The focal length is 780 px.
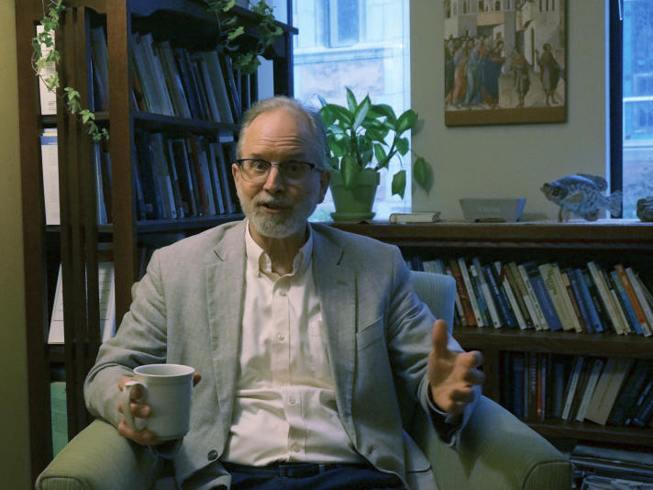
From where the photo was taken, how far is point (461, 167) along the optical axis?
3.09 m

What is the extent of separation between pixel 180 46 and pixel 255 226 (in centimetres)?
144

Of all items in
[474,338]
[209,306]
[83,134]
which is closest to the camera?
[209,306]

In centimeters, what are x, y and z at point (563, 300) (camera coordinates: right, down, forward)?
(79, 19, 263)

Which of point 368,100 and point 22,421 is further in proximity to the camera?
point 368,100

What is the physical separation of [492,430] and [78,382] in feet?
4.30

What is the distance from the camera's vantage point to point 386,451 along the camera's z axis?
5.43 feet

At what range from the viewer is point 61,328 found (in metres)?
2.33

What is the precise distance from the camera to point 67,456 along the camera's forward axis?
1.42 m

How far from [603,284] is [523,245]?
292 mm

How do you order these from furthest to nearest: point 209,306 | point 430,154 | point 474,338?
point 430,154 > point 474,338 > point 209,306

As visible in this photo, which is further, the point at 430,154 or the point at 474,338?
the point at 430,154

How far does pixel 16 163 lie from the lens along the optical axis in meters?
2.31

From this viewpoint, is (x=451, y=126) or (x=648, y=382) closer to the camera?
(x=648, y=382)

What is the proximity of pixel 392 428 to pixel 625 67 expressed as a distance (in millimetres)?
1977

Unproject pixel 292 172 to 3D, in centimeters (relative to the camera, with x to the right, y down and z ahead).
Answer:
(-8, -17, 178)

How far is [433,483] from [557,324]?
1.12m

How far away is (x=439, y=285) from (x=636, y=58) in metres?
1.55

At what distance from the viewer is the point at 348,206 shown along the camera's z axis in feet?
9.66

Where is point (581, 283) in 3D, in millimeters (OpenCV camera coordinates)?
(845, 126, 2603)

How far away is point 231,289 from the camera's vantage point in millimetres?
1752

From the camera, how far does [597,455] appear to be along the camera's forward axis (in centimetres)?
256

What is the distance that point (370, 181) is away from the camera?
2.92 m
